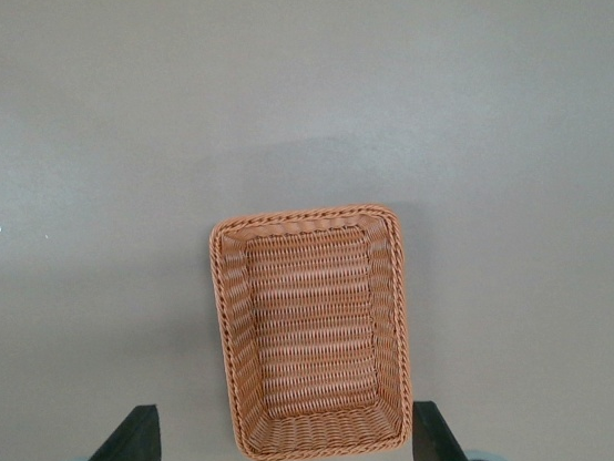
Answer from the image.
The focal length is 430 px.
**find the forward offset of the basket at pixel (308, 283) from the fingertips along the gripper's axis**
436 mm

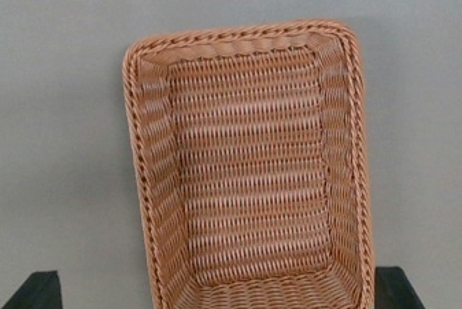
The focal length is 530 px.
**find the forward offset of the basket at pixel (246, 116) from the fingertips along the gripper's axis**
434 mm

